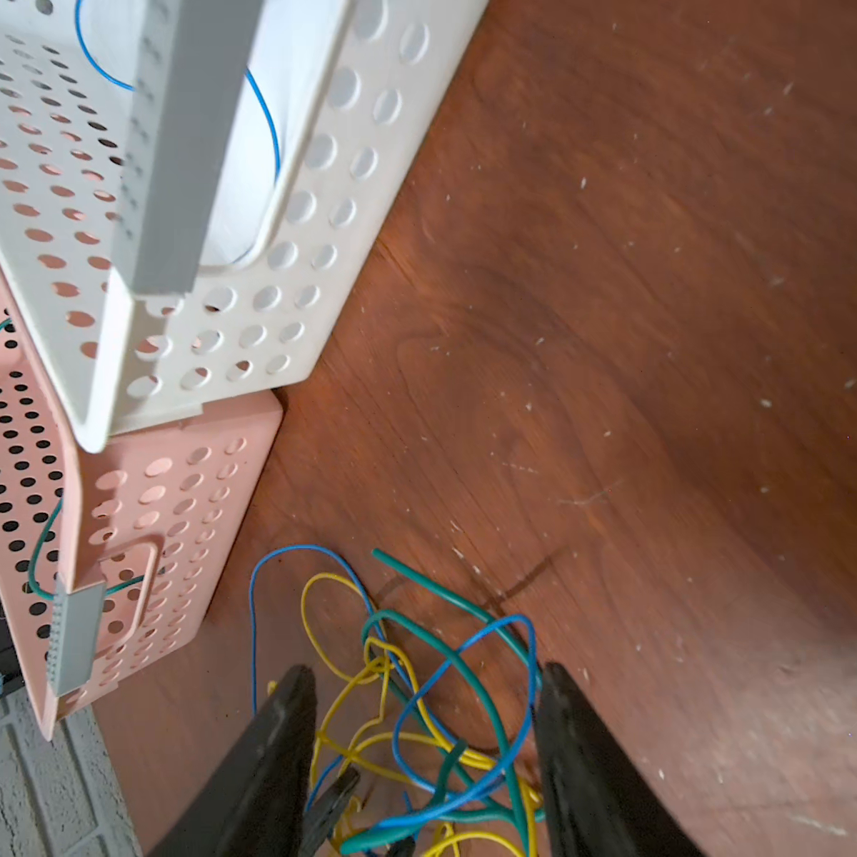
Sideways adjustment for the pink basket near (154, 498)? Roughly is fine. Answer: 0.10 meters left
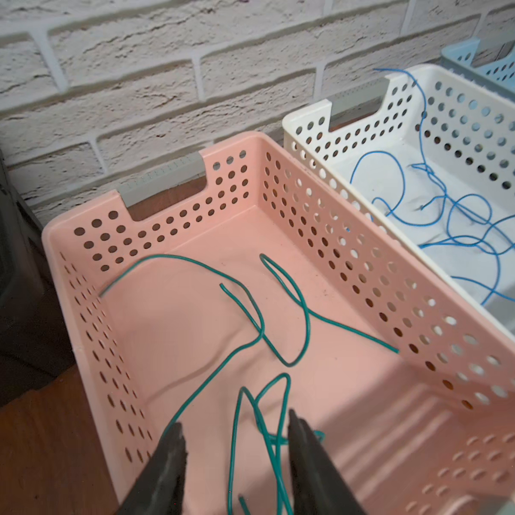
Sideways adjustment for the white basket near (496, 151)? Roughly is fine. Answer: 0.27 meters right
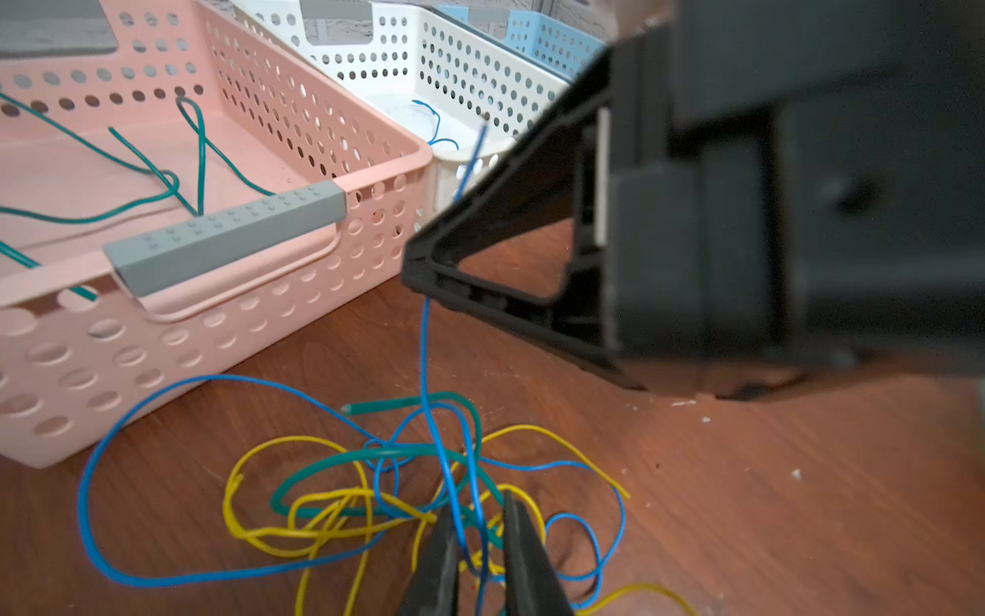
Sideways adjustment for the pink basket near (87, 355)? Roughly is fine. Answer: 0.14 meters left
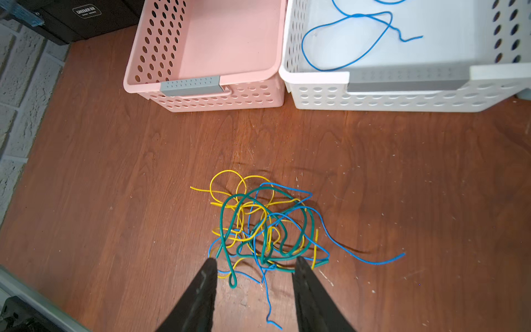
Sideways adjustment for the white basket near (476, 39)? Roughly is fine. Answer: 0.24 meters right
